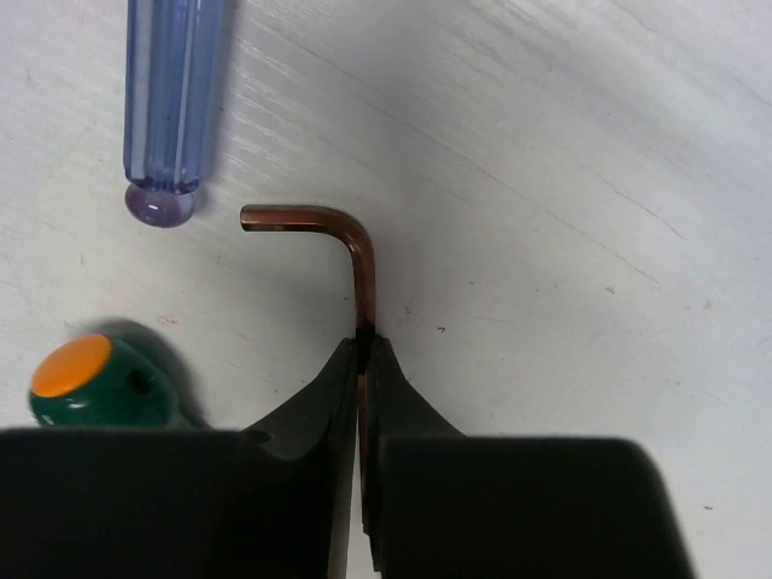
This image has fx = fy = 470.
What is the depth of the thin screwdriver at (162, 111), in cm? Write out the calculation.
Actual size ≈ 1.8 cm
Edges: (125, 111), (207, 113)
Size in pixels = sqrt((207 - 125)^2 + (113 - 111)^2) = 82 px
Depth = focal length * actual size / size in pixels = 470 * 1.8 / 82 = 10.3 cm
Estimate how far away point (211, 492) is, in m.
0.032
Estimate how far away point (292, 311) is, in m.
0.140
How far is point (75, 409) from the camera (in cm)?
12.1
